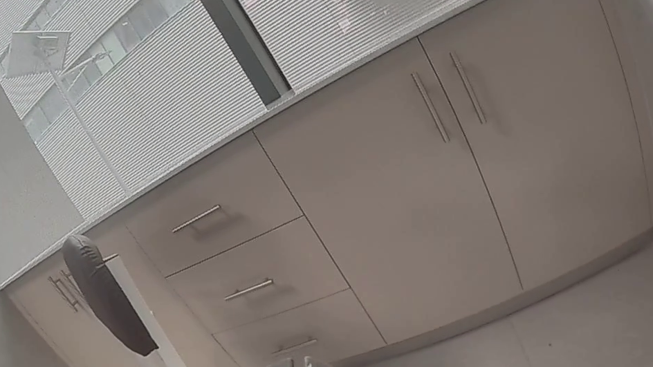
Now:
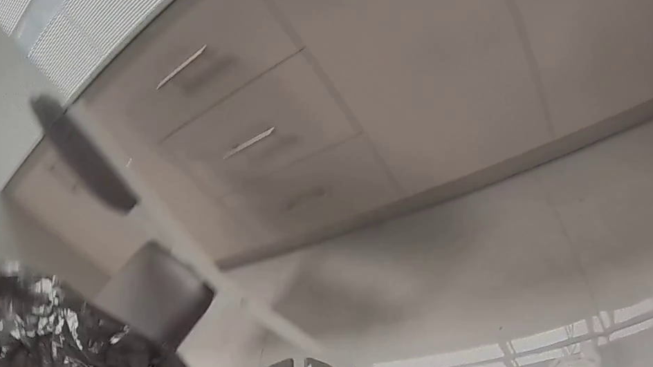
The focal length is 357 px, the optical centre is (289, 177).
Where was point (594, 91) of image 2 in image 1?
[559, 249]
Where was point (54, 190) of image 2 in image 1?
[56, 302]
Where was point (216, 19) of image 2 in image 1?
[232, 182]
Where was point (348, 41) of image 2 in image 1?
[344, 211]
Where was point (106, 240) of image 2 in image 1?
[98, 360]
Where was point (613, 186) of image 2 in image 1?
[579, 331]
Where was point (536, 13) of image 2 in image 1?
[505, 189]
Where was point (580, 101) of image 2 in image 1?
[546, 259]
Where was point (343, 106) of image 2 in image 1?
[336, 265]
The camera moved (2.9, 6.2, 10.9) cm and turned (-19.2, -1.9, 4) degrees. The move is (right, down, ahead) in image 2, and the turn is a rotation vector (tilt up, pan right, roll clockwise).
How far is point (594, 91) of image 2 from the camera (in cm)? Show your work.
Match in image 1: (559, 249)
Lens distortion: too large to triangulate
Depth ≈ 58.4 cm
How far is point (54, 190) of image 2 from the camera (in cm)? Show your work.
Match in image 1: (56, 302)
Lens distortion: too large to triangulate
Depth ≈ 109.2 cm
